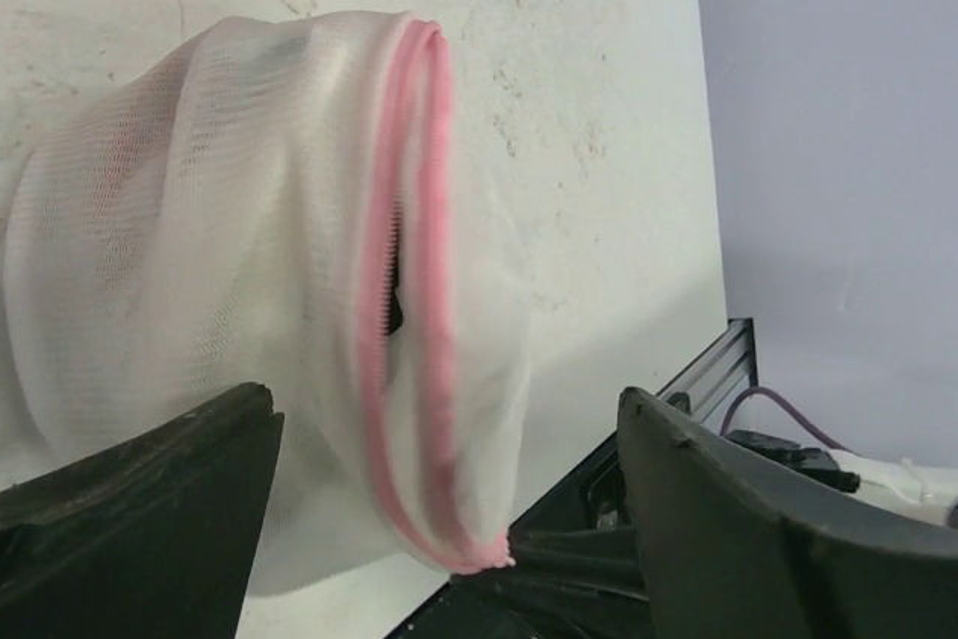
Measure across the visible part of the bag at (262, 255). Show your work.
Actual size ≈ 14.8 cm
Edges: (239, 19), (295, 586)
Size in pixels = √((295 - 239)² + (586 - 19)²) = 570 px
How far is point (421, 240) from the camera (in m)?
0.136
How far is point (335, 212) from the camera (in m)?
0.133
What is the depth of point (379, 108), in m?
0.133
